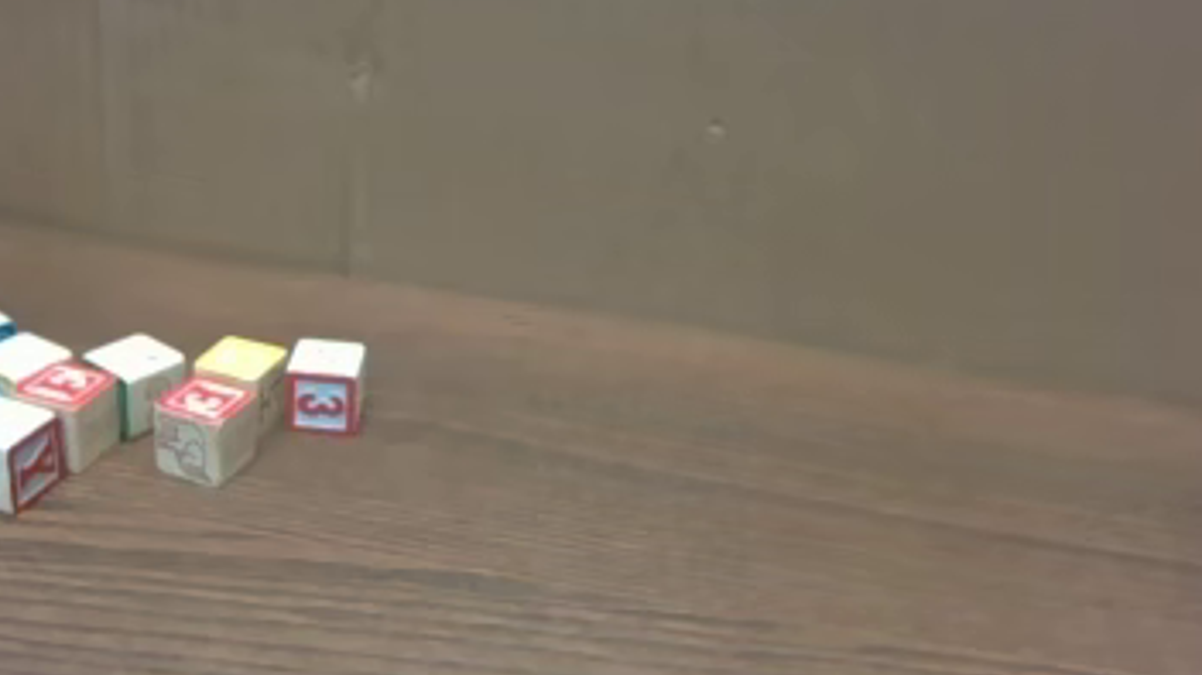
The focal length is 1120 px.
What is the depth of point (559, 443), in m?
0.497
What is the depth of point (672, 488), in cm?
47.1
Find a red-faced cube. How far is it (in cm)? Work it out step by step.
Pixel: (327, 361)
Edges: (327, 340), (327, 433)
Apparent size = 433 - 340 = 93 px
Actual size ≈ 4.0 cm
Depth = focal length * actual size / apparent size = 1120 * 4.0 / 93 = 48.2 cm
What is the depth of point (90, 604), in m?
0.368
